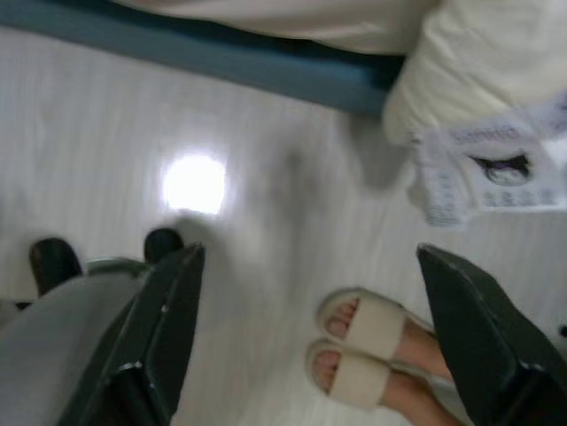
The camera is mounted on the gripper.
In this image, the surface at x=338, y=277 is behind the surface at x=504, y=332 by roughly 56.3 centimetres.
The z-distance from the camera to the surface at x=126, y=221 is 58.8 centimetres.
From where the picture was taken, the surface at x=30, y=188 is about 56.9 centimetres away.
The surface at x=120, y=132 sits 57.5 centimetres from the camera.
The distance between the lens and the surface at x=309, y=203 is 62.1 centimetres.
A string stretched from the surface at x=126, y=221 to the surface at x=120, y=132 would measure 14.2 centimetres.
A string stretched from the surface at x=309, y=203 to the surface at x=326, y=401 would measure 36.5 centimetres.
